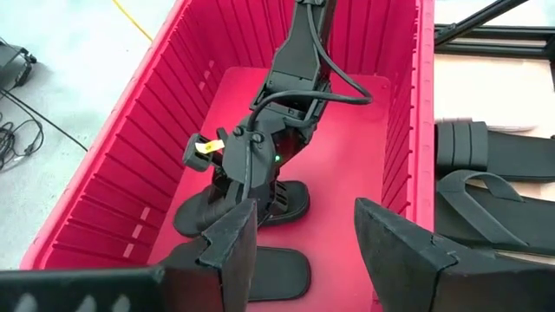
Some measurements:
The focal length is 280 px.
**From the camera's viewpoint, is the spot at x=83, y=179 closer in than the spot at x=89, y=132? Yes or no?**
yes

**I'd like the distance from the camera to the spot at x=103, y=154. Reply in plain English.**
Around 15.4 inches.

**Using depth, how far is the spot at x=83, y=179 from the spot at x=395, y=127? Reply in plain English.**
It's about 18.1 inches.

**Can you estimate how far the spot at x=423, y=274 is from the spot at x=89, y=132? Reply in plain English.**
That's roughly 94.0 inches.

